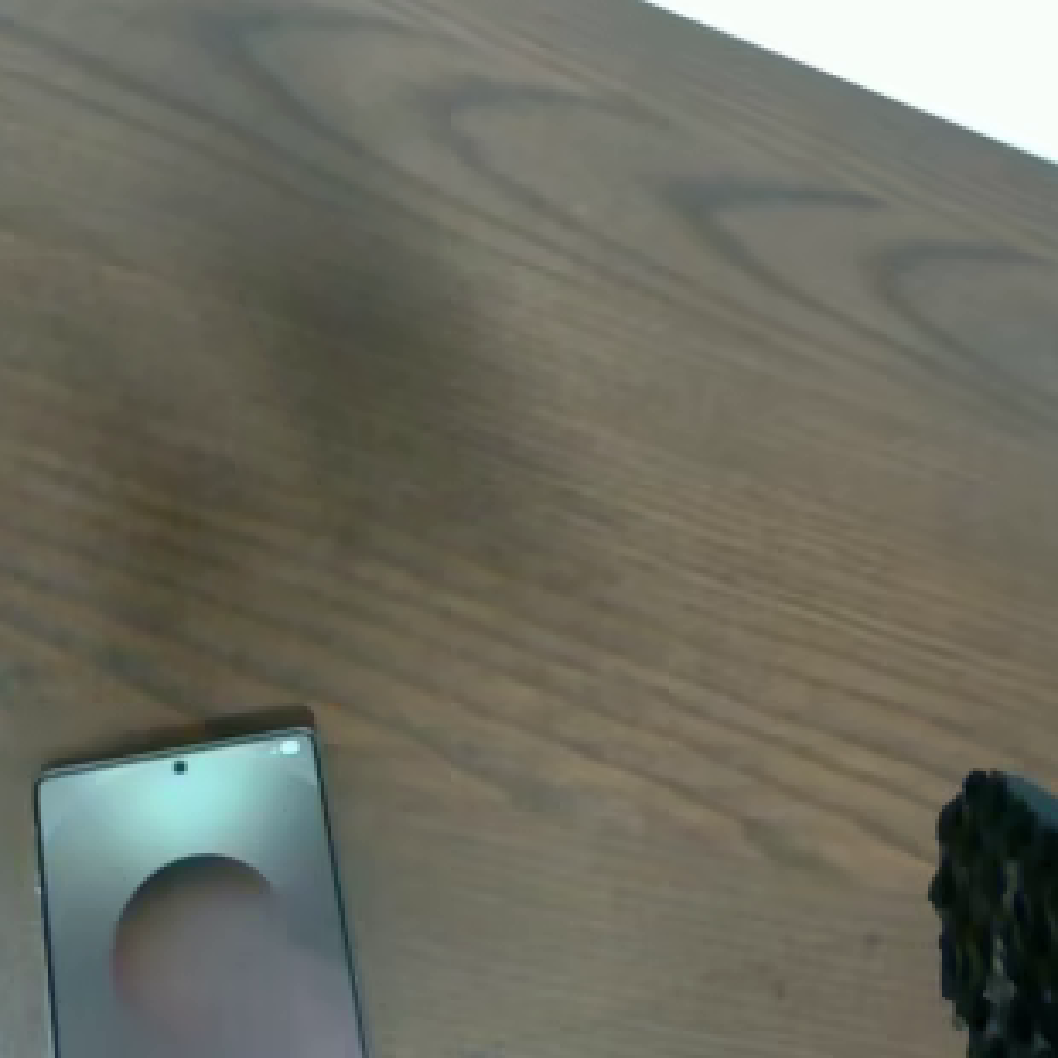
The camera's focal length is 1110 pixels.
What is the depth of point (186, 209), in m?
0.379
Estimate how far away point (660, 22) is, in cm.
49.0
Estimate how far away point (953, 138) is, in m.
0.521
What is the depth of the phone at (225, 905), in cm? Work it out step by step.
Real size ≈ 7.5 cm
Opposite edges: (45, 933), (338, 889)
Apparent size = √((338 − 45)² + (933 − 889)²) = 296 px
Distance from the camera = focal length × real size / apparent size = 1110 × 7.5 / 296 = 28.1 cm
